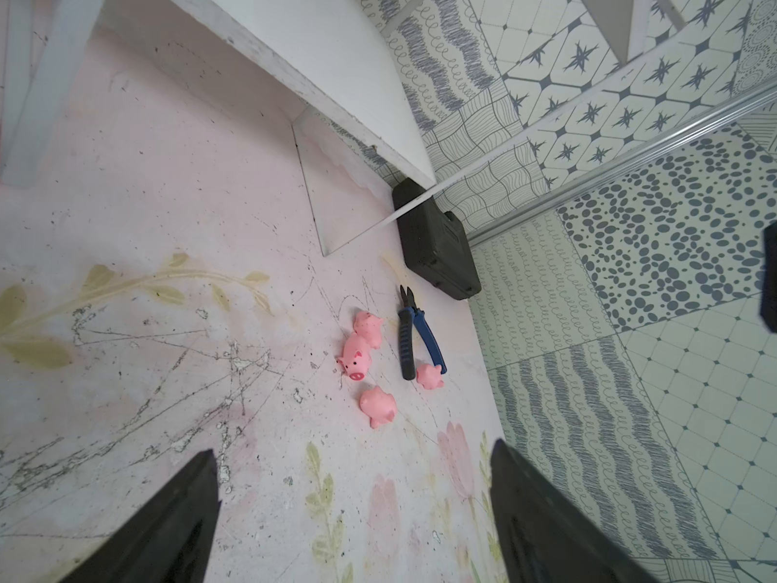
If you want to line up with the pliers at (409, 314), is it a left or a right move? right
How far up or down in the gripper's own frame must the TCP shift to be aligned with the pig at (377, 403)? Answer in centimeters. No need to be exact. down by 18 centimeters
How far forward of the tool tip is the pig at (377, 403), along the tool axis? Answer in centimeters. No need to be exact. 20 centimeters
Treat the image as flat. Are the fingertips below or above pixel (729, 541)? above
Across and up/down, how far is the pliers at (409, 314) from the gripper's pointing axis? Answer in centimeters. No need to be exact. right by 8 centimeters / down by 18 centimeters
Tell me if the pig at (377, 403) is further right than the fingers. yes
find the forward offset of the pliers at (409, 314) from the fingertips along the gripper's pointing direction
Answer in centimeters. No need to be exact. 37 centimeters
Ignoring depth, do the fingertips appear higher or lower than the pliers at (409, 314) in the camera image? lower
